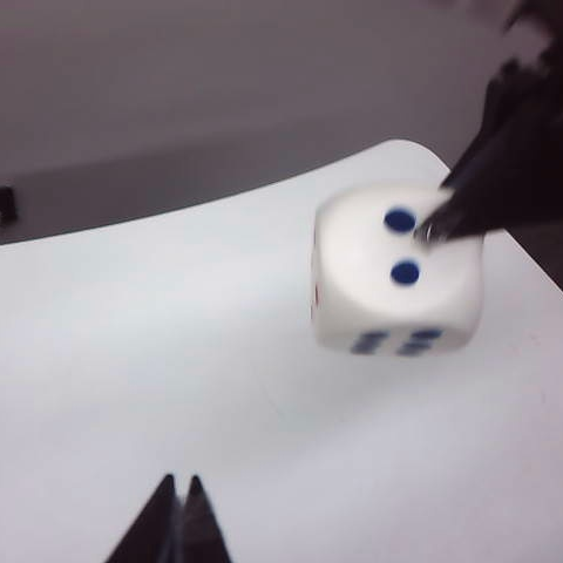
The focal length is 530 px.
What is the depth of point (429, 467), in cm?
44.0
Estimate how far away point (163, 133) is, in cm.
93.8
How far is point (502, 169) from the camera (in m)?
0.24
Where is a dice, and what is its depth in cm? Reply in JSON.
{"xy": [392, 296], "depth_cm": 25.7}
